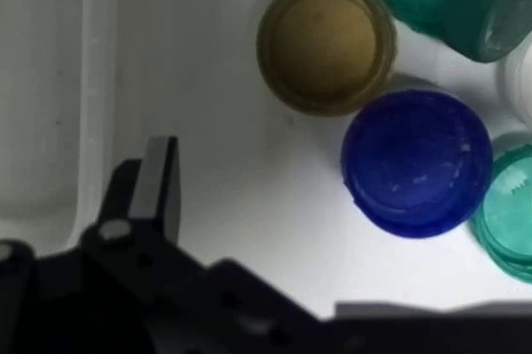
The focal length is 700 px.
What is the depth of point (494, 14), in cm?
17.5
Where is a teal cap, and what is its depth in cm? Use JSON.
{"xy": [519, 219], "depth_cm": 21.0}
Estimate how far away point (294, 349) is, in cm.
8.6
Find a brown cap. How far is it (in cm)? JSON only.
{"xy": [326, 46], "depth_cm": 20.7}
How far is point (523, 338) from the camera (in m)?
0.097
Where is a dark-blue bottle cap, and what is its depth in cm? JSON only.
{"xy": [417, 163], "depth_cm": 20.2}
